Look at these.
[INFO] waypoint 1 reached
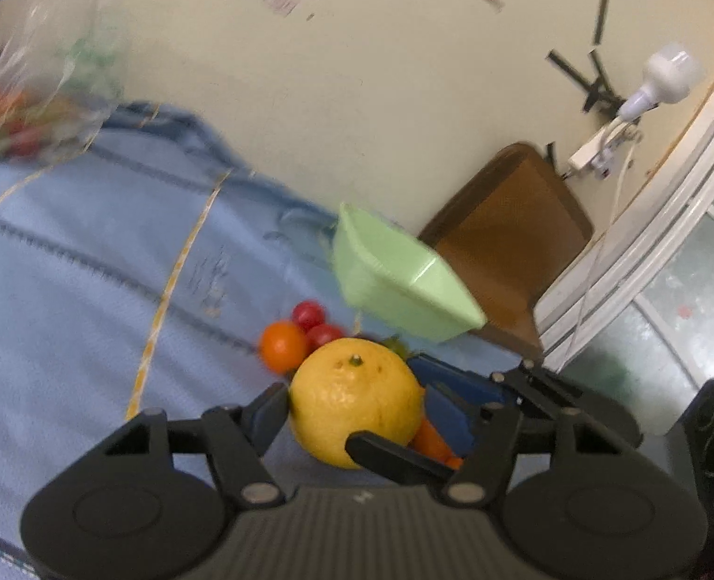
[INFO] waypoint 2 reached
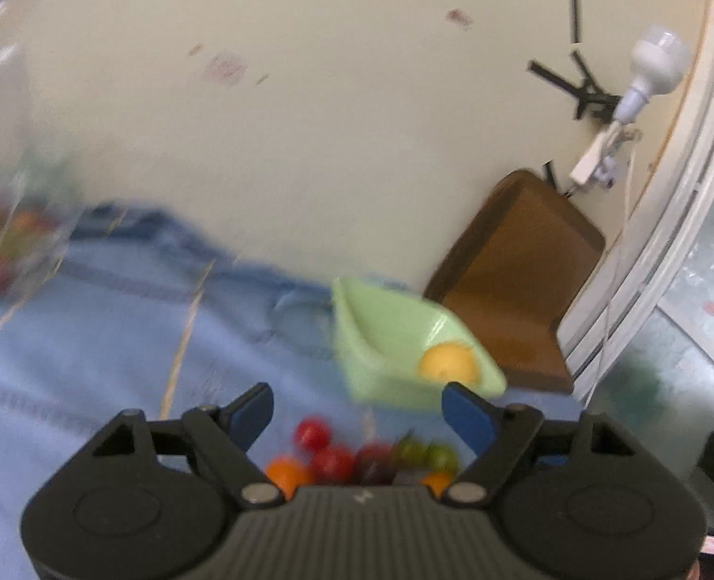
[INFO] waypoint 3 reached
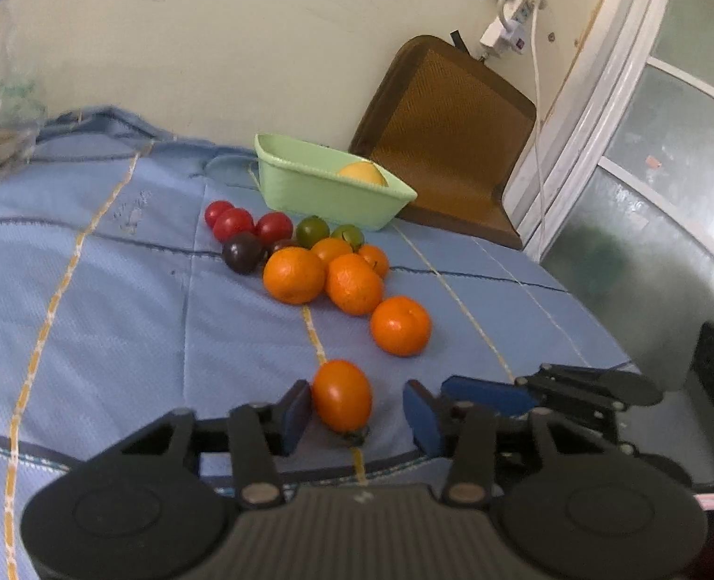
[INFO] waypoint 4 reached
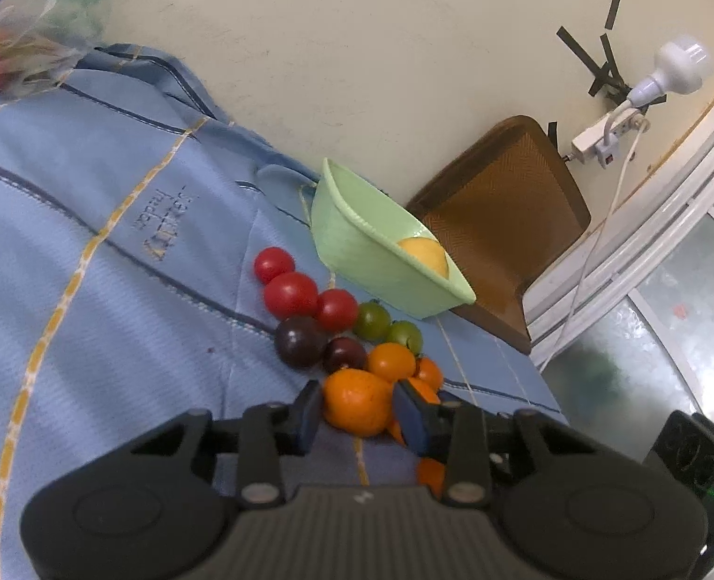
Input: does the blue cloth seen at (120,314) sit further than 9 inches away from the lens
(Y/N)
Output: N
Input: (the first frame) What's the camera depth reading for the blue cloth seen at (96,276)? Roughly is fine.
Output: Around 6 inches.
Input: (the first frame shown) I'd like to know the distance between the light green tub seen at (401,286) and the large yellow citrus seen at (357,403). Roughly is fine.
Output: Approximately 7 inches.
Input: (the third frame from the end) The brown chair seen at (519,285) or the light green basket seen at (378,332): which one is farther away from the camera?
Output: Probably the brown chair.
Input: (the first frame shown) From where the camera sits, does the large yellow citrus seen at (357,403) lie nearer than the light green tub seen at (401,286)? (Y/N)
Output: Y
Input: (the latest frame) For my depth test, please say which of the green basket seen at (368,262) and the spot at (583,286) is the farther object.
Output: It would be the spot at (583,286).
